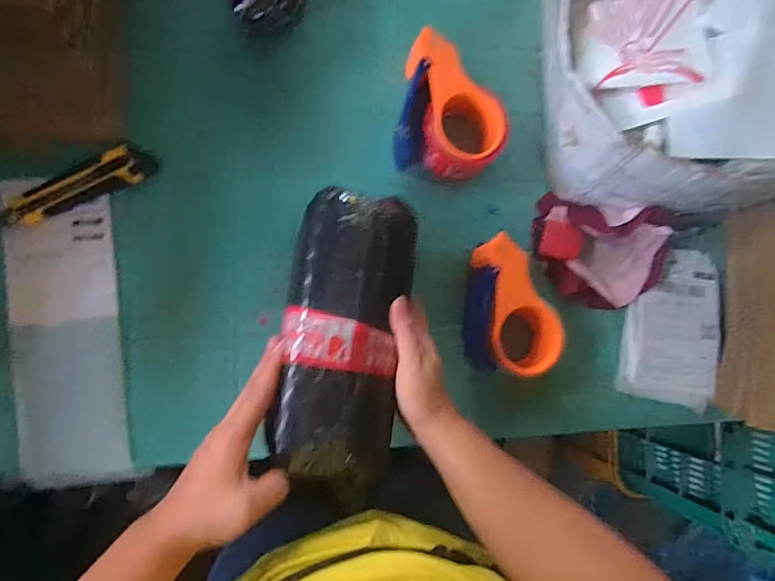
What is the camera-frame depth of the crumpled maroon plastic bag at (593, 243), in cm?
57.2
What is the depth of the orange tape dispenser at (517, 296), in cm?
54.2
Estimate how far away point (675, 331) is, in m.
0.574
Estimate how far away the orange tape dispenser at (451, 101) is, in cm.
55.9
